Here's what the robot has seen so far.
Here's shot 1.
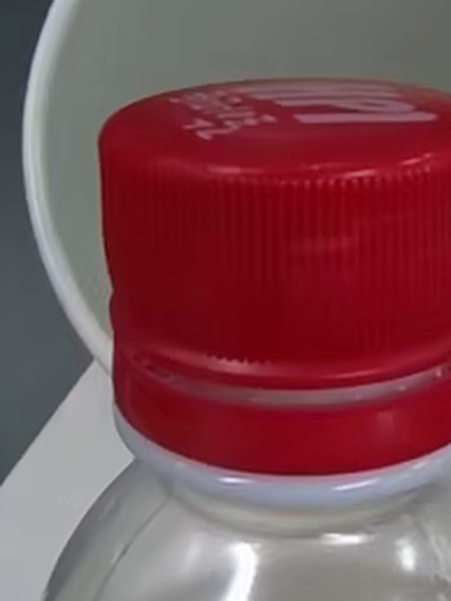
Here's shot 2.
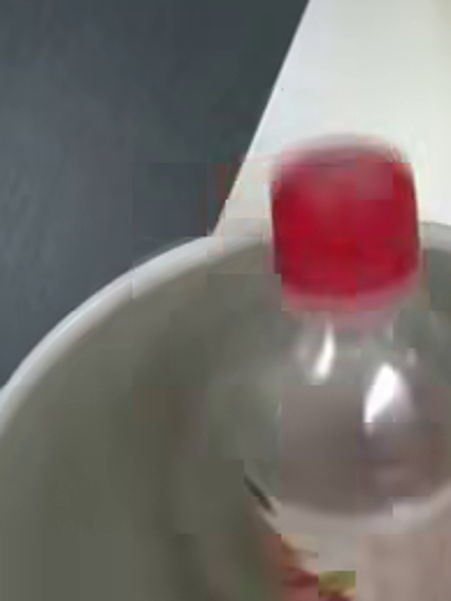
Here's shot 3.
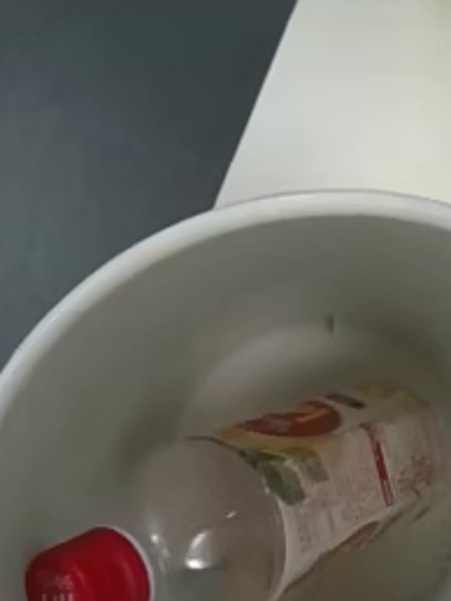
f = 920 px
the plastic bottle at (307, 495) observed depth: 31.8 centimeters
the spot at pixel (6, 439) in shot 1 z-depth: 87.2 centimeters
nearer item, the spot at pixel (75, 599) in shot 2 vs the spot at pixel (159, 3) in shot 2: the spot at pixel (75, 599) in shot 2
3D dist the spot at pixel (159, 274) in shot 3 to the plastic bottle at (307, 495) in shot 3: 11.4 centimeters
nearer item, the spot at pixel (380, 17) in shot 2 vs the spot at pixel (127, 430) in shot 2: the spot at pixel (127, 430) in shot 2
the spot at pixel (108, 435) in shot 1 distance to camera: 47.1 centimeters
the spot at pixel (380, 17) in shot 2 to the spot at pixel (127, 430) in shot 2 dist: 24.7 centimeters
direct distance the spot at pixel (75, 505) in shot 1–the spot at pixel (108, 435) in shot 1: 3.9 centimeters
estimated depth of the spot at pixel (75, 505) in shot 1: 46.2 centimeters
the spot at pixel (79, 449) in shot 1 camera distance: 47.0 centimeters
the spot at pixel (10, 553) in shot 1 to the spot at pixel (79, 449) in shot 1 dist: 6.3 centimeters
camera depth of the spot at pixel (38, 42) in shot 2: 121.6 centimeters
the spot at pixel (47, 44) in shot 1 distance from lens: 27.2 centimeters
